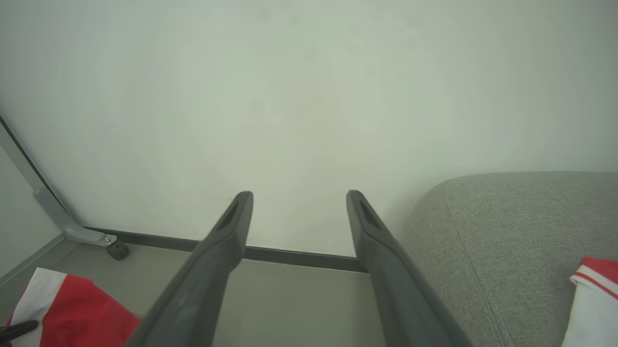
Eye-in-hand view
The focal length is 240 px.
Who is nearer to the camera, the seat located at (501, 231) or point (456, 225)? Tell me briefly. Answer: the seat located at (501, 231)
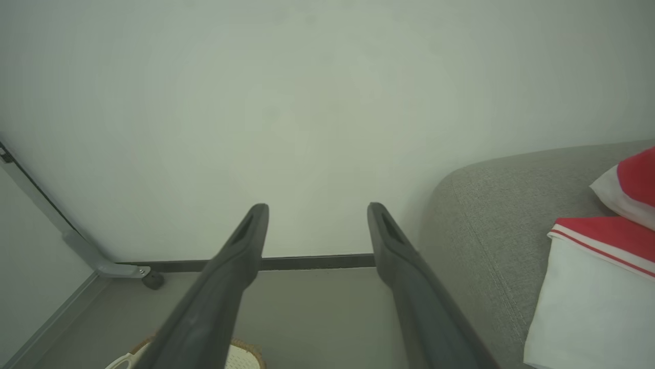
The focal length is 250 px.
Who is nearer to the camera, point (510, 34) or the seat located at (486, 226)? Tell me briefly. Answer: the seat located at (486, 226)
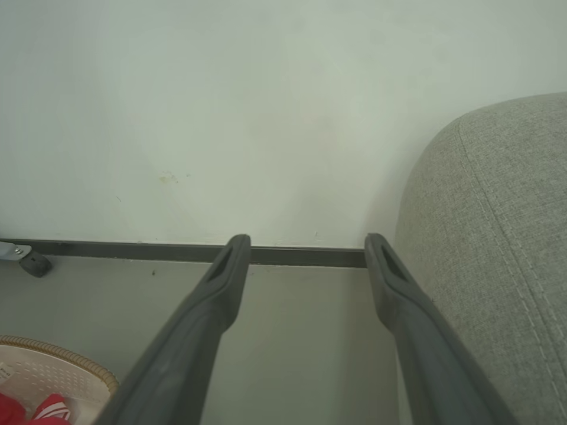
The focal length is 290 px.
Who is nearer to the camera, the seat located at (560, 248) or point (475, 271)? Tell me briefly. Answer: the seat located at (560, 248)
